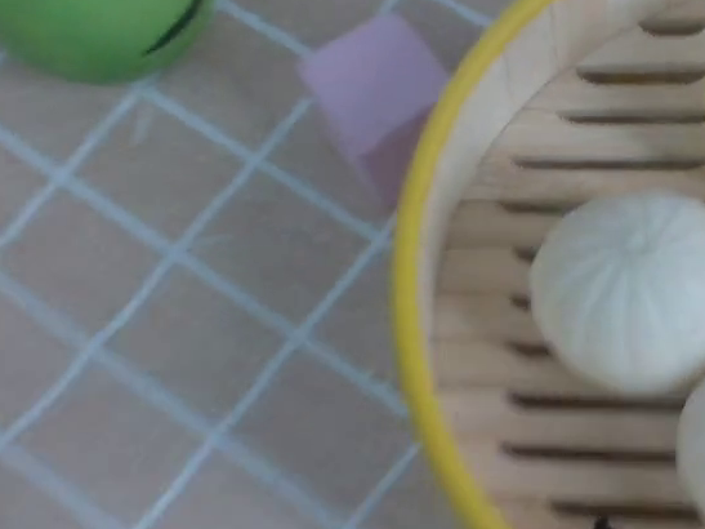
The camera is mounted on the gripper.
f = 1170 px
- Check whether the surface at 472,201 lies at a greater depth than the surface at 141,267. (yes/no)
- No
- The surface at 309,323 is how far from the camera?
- Looks like 339 millimetres.
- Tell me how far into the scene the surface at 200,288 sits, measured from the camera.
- That's 353 millimetres.
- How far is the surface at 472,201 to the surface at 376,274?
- 42 millimetres
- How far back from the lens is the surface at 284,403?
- 332 millimetres or so.
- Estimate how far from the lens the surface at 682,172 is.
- About 302 millimetres.
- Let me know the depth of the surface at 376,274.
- Somewhere near 338 millimetres.
